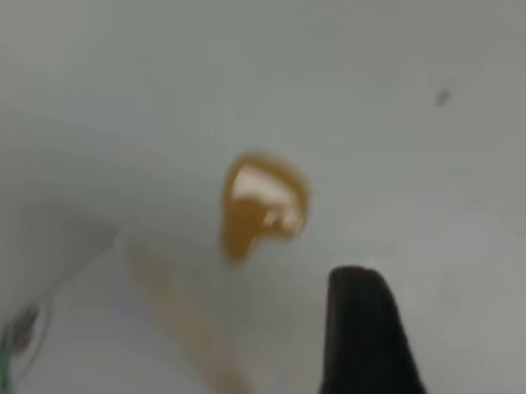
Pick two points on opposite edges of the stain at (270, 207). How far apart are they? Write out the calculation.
True size ≈ 3.7 cm
Opposite edges: (222, 207), (308, 207)
Size in pixels = 308 − 222 = 86 px
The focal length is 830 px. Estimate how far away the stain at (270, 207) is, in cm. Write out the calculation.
Distance from the camera = focal length × true size ÷ size in pixels = 830 × 3.7 ÷ 86 = 35.7 cm
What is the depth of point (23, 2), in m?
0.36
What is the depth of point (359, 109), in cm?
36.9
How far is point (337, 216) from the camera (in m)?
0.36
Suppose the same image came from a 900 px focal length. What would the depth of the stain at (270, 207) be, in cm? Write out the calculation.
Distance from the camera = focal length × true size ÷ size in pixels = 900 × 3.7 ÷ 86 = 38.7 cm
